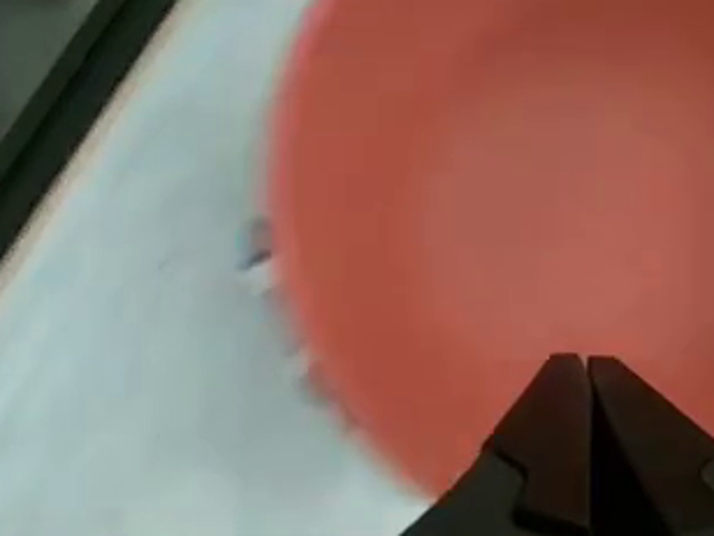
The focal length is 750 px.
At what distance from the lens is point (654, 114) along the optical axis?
7.79 inches

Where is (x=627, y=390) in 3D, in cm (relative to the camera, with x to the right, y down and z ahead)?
(3.3, 1.5, 8.7)

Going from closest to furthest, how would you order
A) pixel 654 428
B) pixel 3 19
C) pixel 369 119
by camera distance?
pixel 654 428 < pixel 369 119 < pixel 3 19

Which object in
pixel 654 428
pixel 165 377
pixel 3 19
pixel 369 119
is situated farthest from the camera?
pixel 3 19

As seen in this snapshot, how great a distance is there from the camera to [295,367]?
0.927ft

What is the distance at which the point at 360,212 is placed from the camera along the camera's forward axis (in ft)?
0.604

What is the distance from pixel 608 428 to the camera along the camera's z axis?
0.077 metres

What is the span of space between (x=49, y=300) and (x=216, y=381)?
63 millimetres

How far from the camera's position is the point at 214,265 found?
28.6 cm

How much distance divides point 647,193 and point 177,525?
0.194m

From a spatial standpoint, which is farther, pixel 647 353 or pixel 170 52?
pixel 170 52

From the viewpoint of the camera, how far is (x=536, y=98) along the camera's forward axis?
19.9cm

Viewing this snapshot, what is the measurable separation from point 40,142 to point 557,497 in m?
0.267

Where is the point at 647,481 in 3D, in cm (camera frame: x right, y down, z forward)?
(2.6, 2.0, 6.5)

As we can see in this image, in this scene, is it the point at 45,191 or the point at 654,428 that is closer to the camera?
the point at 654,428

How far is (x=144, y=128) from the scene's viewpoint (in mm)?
290

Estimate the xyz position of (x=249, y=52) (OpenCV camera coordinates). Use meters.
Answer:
(-0.039, -0.082, 0.295)

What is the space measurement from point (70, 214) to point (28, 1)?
989 millimetres

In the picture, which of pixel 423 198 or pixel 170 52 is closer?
pixel 423 198

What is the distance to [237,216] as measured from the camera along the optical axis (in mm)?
288

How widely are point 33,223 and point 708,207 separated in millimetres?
226

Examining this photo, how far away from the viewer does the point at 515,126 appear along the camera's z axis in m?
0.200

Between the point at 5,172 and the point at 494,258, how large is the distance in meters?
0.183
